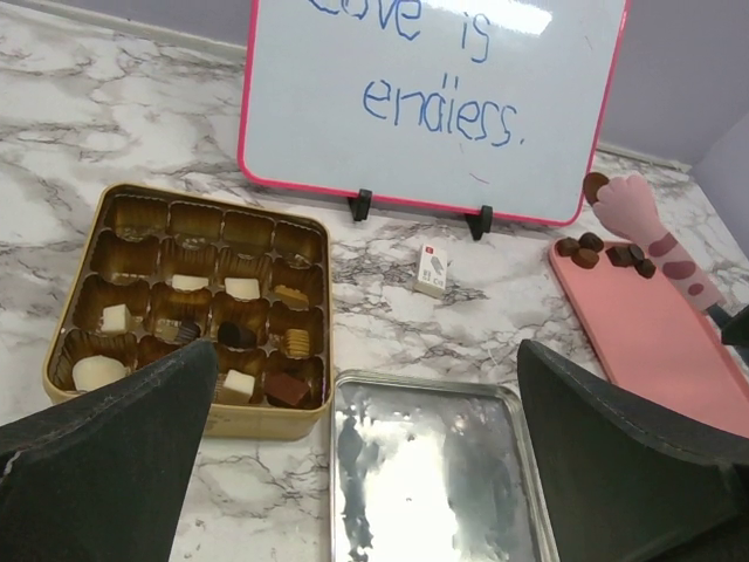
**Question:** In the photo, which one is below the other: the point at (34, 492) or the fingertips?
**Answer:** The point at (34, 492) appears below the fingertips in the photo.

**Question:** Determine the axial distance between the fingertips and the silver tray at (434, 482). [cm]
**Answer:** Looks like 6 centimetres.

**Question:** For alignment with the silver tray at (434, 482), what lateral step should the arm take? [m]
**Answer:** 0.04 metres right.

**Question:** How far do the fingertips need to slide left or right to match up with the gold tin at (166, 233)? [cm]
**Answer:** About 18 centimetres left, I think.

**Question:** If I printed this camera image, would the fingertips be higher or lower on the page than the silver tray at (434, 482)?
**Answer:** In the camera image, the fingertips appear higher than the silver tray at (434, 482).

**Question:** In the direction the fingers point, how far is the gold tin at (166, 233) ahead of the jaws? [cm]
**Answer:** The gold tin at (166, 233): 22 centimetres.

